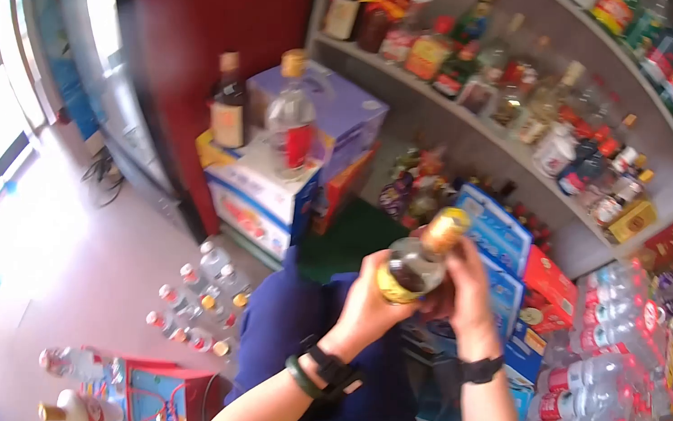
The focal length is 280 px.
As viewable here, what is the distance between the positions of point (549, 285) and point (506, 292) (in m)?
0.141

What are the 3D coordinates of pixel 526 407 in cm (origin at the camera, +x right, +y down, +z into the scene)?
(52.1, 53.3, 48.1)

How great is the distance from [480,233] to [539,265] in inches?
6.96

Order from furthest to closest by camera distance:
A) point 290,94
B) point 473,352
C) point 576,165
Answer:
point 576,165, point 290,94, point 473,352

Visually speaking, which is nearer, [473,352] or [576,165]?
[473,352]

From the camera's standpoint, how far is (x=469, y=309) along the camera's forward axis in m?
0.304

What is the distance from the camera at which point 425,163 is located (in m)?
0.887

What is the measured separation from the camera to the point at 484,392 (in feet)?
0.892

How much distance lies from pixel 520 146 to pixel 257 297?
0.635 meters

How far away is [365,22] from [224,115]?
1.181 ft

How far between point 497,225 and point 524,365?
37.3 cm

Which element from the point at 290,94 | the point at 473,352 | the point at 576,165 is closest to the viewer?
the point at 473,352

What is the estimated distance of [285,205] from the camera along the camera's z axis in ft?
1.740

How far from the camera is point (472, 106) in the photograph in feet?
1.718

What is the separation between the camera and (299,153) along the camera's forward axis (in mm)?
462

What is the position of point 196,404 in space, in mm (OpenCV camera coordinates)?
(-286, 373, 399)

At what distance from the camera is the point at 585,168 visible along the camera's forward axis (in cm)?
42.2

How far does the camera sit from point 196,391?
40.9 centimetres

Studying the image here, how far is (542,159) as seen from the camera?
482mm

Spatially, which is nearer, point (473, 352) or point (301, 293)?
point (473, 352)

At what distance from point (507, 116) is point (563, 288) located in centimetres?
43.1

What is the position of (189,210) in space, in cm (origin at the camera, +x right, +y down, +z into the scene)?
(-39.9, -0.8, 68.2)
